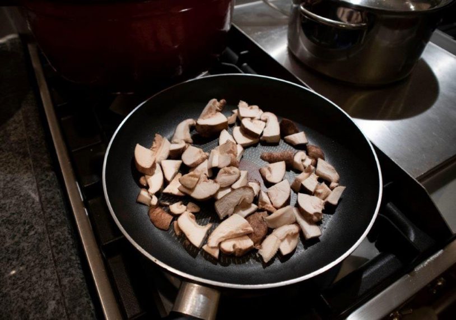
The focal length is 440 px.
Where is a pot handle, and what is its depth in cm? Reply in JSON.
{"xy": [330, 21], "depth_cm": 53.5}
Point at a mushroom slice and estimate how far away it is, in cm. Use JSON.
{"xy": [229, 230], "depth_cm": 47.0}
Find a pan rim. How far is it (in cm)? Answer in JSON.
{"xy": [232, 284], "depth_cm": 39.7}
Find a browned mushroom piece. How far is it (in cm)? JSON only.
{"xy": [257, 227], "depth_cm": 48.0}
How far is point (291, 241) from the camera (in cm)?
47.0
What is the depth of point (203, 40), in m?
0.550
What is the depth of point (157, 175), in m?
0.523
